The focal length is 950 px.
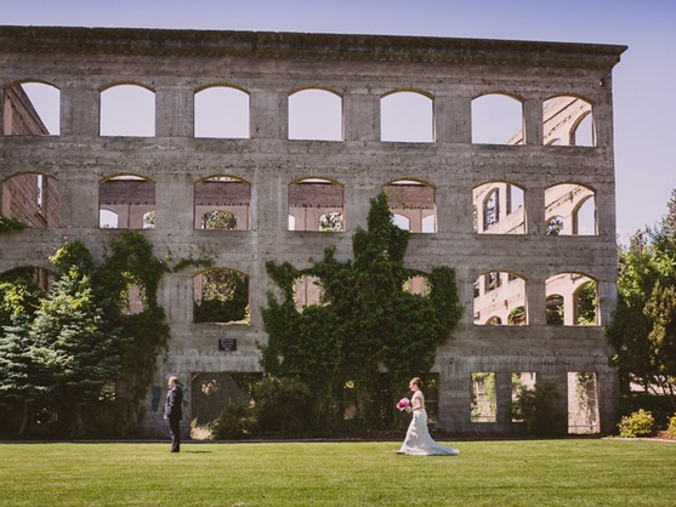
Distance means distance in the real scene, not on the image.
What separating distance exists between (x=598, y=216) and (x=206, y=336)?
14807mm

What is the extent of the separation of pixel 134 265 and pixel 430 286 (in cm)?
1033

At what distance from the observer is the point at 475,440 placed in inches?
1099

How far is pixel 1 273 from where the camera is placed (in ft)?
106

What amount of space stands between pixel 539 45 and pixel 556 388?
12.4 meters

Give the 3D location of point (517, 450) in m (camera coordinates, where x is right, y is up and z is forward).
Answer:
(4.04, -4.44, 21.39)

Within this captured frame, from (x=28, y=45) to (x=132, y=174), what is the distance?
5859 mm

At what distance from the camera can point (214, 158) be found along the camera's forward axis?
33220 millimetres

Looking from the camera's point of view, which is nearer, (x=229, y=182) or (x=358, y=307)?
(x=358, y=307)

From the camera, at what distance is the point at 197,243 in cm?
3294

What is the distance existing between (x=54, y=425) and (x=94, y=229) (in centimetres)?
677

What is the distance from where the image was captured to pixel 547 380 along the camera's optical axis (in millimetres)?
33209

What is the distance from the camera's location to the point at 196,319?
37992 millimetres

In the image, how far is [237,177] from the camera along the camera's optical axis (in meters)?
33.1

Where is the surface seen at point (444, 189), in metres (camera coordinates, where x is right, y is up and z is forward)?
(3.82, 2.28, 33.97)

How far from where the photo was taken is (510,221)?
43682 millimetres

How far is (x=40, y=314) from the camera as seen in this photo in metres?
30.5

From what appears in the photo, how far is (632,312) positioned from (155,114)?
17.9 metres

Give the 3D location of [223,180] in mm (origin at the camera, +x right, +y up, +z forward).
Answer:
(-5176, 3331, 43058)

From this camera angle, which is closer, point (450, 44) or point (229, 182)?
point (450, 44)

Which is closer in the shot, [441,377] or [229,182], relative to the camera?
[441,377]

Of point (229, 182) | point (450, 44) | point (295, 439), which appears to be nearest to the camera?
point (295, 439)

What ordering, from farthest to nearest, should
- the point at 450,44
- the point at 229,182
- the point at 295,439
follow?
the point at 229,182 > the point at 450,44 > the point at 295,439
